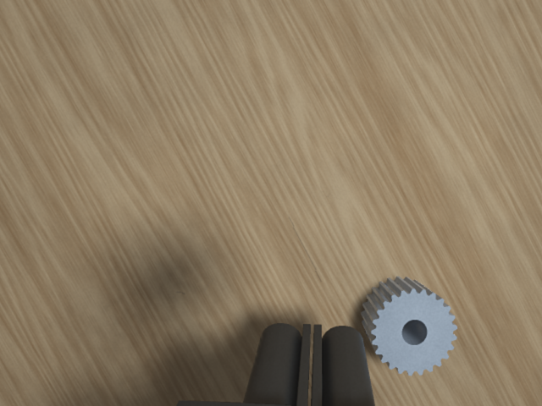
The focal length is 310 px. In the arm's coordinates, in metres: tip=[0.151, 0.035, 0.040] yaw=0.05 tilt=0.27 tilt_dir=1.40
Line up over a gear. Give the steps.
Gear: at (417, 334)
Spot straight below the gripper: (307, 307)
Gap right in the picture: about 0.042 m
Gap up in the picture: about -0.005 m
Picture right, in the arm's axes = (cos(yaw), sin(yaw)) = (cos(0.05), sin(0.05)) = (0.999, 0.050)
Picture up, in the arm's axes = (-sin(yaw), cos(yaw)) = (-0.050, 0.999)
Move = gap right * picture right + gap up * picture up = 0.042 * (0.999, 0.050) + (-0.005) * (-0.050, 0.999) = (0.042, -0.003) m
Target = tip + move = (0.151, 0.035) + (0.042, -0.003) = (0.193, 0.032) m
Distance to move = sqrt(0.042^2 + (-0.003)^2) = 0.042 m
Already lined up (within 0.02 m)? 0.042 >= 0.02, so no
